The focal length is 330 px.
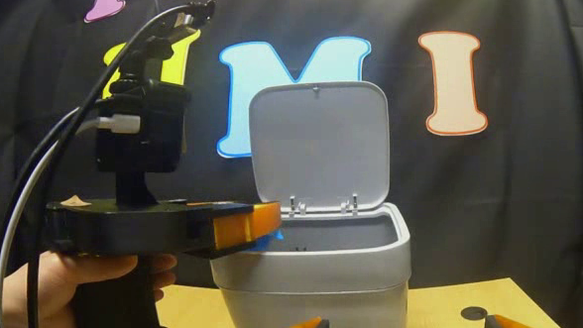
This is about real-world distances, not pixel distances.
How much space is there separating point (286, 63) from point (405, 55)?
275 mm

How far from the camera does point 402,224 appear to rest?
12.80 inches

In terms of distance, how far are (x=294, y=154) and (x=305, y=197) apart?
7.2 centimetres

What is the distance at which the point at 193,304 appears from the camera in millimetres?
628

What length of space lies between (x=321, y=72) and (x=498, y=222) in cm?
58.9

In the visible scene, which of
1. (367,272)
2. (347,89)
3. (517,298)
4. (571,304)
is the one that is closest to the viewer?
(367,272)

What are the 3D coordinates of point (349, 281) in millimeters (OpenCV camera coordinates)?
(45, 115, 253)

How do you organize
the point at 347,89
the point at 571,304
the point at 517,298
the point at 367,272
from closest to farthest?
1. the point at 367,272
2. the point at 347,89
3. the point at 517,298
4. the point at 571,304

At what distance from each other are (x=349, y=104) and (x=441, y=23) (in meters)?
0.470

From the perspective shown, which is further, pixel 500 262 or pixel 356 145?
pixel 500 262

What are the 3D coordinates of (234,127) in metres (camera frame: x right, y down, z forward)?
(-0.135, -0.094, 0.718)

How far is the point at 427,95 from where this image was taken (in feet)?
2.149

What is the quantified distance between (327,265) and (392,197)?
0.459 m

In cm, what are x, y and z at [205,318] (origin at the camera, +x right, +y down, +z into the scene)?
(-20.6, 33.7, 56.3)

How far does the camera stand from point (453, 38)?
643 mm

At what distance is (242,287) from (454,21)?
78.2 centimetres

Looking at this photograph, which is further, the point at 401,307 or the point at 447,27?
the point at 447,27

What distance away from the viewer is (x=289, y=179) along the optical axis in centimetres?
45.0

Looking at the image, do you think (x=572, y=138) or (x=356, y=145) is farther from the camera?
(x=572, y=138)

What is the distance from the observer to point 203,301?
64.2cm

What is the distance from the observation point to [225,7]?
0.733 metres

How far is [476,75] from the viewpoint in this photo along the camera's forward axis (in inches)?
25.02

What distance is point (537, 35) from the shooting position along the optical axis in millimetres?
581
